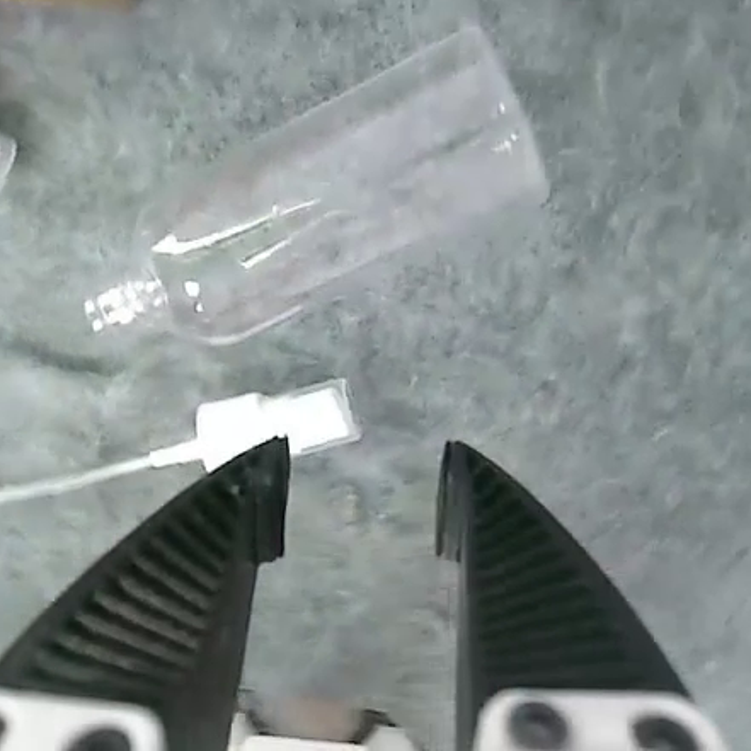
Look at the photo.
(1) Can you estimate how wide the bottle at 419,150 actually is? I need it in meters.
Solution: The estimated width of the bottle at 419,150 is 0.04 m.
